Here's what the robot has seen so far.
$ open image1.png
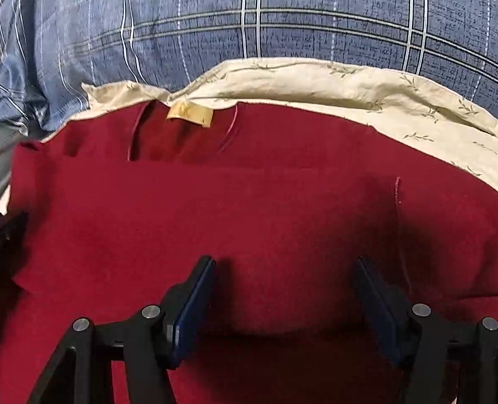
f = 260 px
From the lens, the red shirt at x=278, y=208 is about 13.2 centimetres away.
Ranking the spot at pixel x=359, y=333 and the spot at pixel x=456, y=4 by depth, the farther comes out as the spot at pixel x=456, y=4.
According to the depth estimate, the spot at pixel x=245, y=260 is 12.0 centimetres from the camera.
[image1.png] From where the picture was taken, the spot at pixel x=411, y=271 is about 10.8 centimetres away.
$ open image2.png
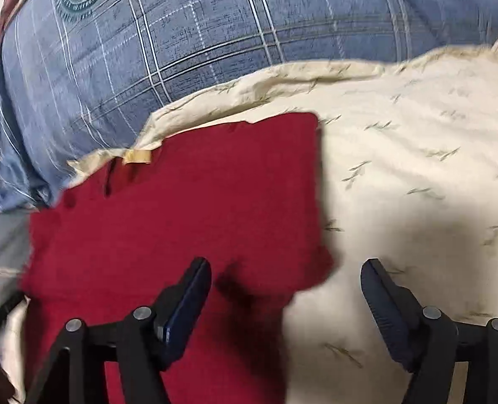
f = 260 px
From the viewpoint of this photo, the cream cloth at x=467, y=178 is 12.1 centimetres away.
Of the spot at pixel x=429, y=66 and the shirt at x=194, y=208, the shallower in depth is the shirt at x=194, y=208.
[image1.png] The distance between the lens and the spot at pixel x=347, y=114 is 20.3 centimetres.
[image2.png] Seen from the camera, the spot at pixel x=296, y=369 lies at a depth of 10.3 centimetres.
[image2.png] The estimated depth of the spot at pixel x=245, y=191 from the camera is 16.9 centimetres.
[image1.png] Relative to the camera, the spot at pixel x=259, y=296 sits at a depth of 11.1 centimetres.
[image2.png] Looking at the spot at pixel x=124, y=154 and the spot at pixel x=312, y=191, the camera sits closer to the spot at pixel x=312, y=191.
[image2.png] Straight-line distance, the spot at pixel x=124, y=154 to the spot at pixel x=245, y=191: 29.5 centimetres.
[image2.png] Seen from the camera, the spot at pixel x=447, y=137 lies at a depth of 14.5 centimetres.
